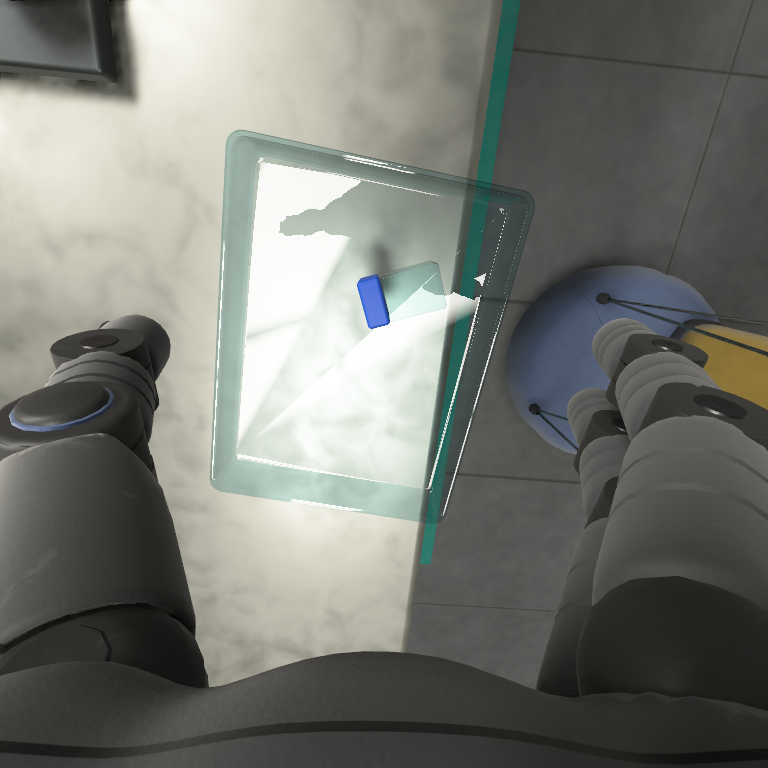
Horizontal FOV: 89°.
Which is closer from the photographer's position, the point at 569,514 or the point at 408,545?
the point at 408,545

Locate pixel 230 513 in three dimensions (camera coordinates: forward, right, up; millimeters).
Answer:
(470, -184, -156)

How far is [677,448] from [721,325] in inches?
46.49

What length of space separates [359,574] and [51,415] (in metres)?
0.49

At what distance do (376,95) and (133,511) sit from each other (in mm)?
375

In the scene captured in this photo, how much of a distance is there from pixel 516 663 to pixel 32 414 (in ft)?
6.86

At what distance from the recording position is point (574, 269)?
3.710 ft

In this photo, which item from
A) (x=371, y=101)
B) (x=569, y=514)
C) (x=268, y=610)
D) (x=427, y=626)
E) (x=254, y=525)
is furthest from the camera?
(x=427, y=626)

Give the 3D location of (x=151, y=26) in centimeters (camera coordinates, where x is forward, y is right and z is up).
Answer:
(31.3, -18.6, 28.6)

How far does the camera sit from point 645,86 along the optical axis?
0.98 metres

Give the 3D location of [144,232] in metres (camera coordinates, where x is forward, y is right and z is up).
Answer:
(0.364, -0.223, 0.141)

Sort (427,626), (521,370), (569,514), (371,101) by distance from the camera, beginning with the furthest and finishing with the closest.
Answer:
(427,626) → (569,514) → (521,370) → (371,101)

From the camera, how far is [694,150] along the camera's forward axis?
1.03 meters

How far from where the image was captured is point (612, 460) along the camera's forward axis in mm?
118

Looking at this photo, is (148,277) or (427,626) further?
(427,626)

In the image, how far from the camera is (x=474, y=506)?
1.40m

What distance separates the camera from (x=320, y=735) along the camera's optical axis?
0.03m

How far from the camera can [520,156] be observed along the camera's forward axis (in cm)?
103.3

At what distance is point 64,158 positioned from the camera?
1.126 ft

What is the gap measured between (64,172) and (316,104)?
0.23 meters

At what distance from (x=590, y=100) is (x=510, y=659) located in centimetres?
201.0

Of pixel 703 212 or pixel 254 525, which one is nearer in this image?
pixel 254 525

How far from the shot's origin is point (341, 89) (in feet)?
1.08
